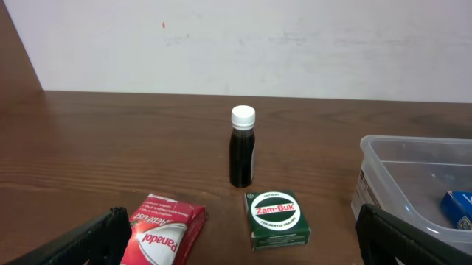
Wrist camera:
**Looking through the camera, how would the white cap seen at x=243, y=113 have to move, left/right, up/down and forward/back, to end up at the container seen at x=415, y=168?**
20.7 cm right, 6.6 cm down, 0.5 cm back.

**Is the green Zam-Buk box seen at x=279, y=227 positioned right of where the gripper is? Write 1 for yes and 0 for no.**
1

